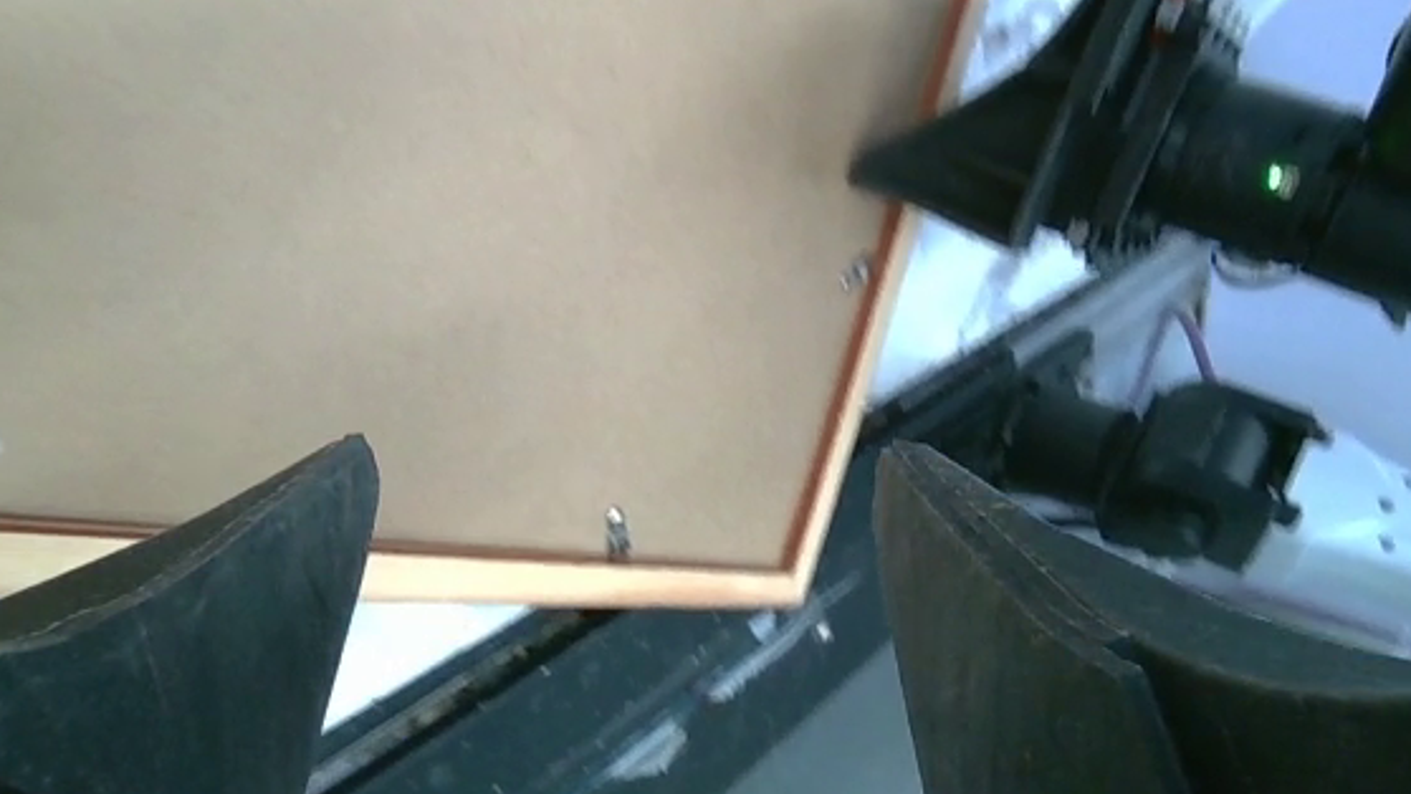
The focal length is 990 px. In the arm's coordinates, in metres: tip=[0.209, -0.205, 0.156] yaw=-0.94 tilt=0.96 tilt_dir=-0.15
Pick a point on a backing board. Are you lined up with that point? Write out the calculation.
Backing board: at (408, 89)
Going straight down, the gripper lands at: (240, 318)
Gap right in the picture ≈ 0.050 m
Gap up in the picture ≈ 0.055 m
Picture right, in the arm's axes = (cos(yaw), sin(yaw)) = (cos(-0.94), sin(-0.94)) = (0.590, -0.808)
Picture up, in the arm's axes = (-sin(yaw), cos(yaw)) = (0.808, 0.590)
Move = gap right * picture right + gap up * picture up = 0.050 * (0.590, -0.808) + 0.055 * (0.808, 0.590) = (0.074, -0.008) m
Target = tip + move = (0.209, -0.205) + (0.074, -0.008) = (0.283, -0.213) m
Distance to move = sqrt(0.074^2 + (-0.008)^2) = 0.074 m
Lined up (within 0.02 m)? 0.074 >= 0.02, so no
